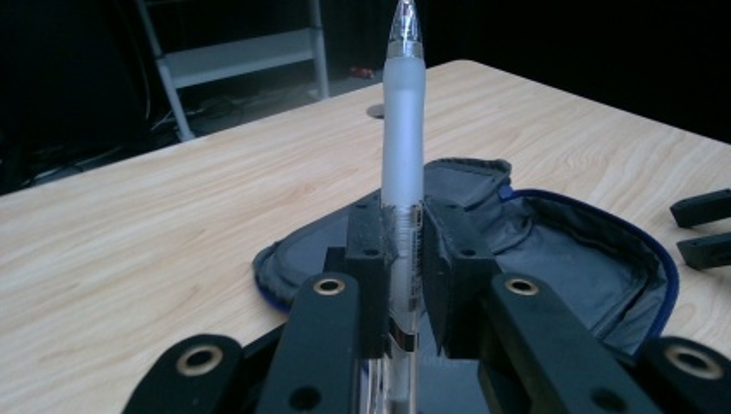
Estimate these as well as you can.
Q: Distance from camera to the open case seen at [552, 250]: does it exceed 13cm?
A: yes
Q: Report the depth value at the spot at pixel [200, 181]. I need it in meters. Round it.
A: It's 0.39m away.
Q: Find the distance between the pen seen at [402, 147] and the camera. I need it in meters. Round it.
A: The pen seen at [402, 147] sits about 0.11m away.
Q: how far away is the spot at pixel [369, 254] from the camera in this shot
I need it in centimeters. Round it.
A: Depth: 8cm.
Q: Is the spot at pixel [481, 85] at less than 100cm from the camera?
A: yes
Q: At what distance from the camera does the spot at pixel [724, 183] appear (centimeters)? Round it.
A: 37cm, roughly.
